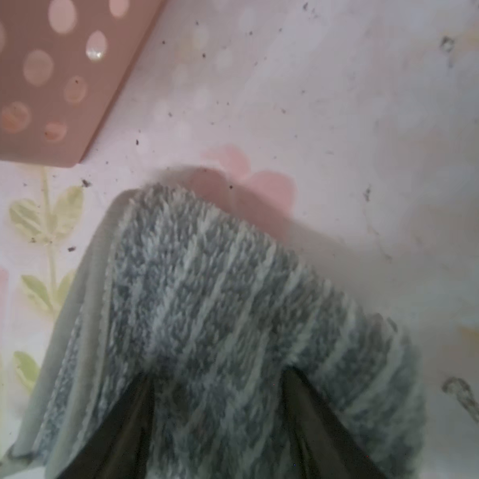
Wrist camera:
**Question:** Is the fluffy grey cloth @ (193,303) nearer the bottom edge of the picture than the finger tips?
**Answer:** No.

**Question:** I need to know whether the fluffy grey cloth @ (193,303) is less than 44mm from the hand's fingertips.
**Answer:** Yes.

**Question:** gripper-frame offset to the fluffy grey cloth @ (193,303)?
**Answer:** 8mm left / 30mm up / 6mm forward.

